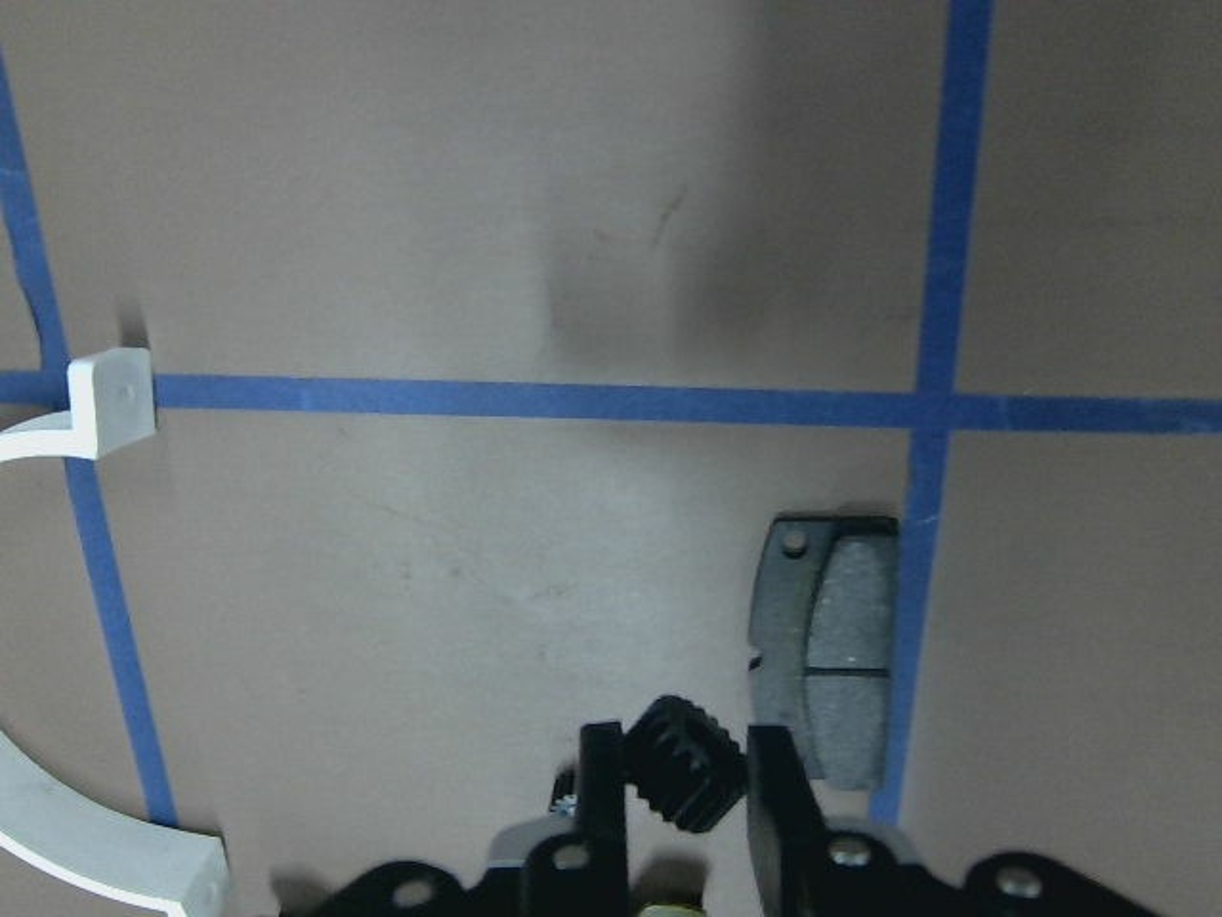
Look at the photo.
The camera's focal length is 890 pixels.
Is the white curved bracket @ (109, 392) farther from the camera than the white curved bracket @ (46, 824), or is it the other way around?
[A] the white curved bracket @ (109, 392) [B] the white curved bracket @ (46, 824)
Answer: B
